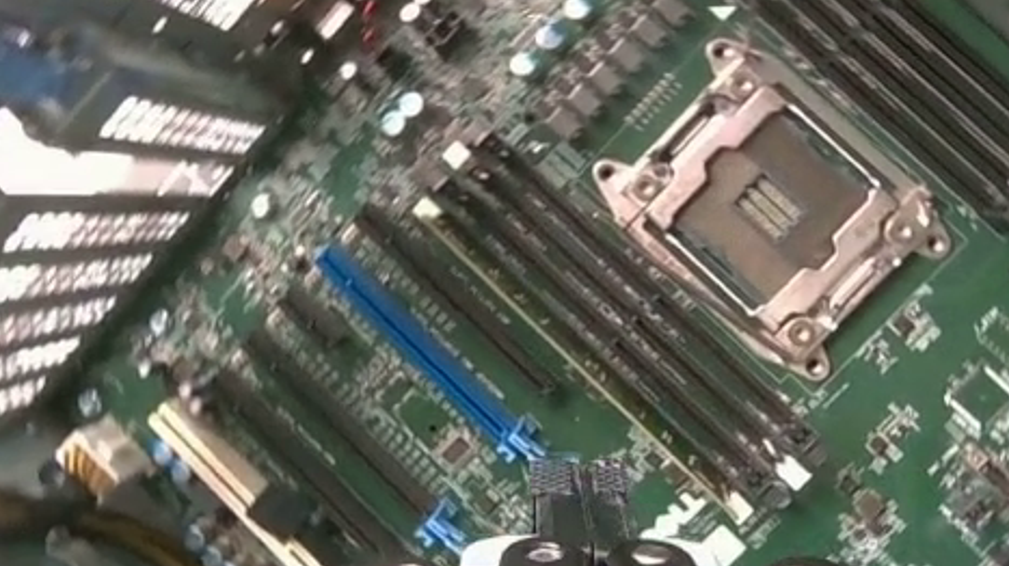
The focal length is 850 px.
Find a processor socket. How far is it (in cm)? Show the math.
Location: (765, 201)
Edge pixels: (674, 122), (867, 294)
Size in pixels = √((867 - 674)² + (294 - 122)²) = 259 px
Real size ≈ 8.4 cm
Distance = focal length · real size / size in pixels = 850 · 8.4 / 259 = 27.6 cm
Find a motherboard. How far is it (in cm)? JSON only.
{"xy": [664, 184], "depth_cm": 28.6}
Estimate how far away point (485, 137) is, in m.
0.280
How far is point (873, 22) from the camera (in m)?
0.275
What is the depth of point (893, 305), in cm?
27.9
